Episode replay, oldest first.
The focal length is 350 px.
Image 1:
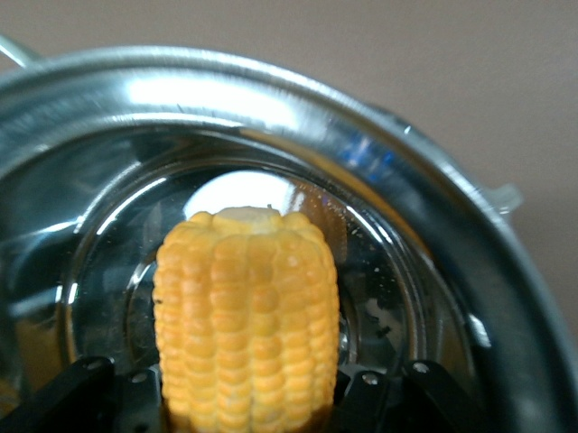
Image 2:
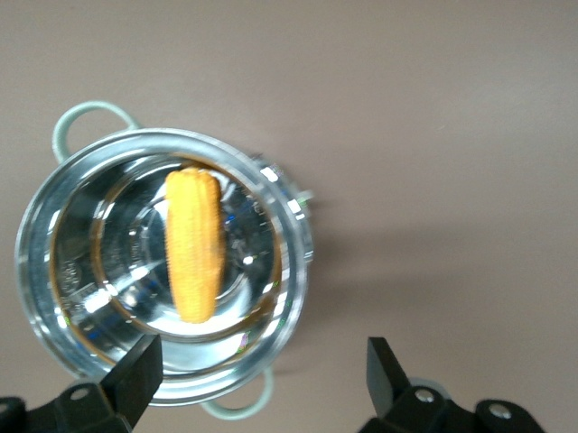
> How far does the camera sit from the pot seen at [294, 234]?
10.6 inches
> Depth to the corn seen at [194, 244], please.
12.8 inches
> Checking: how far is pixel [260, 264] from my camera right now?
14.5 inches
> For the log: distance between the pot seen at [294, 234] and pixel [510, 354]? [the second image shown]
15.1 inches
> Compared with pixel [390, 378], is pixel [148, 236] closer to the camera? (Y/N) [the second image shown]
N
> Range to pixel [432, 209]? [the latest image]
17.0 inches
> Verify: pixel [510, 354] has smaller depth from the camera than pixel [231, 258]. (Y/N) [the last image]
N
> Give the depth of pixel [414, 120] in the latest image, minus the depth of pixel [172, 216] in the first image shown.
10.0 inches
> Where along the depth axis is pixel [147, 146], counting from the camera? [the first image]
5.3 inches
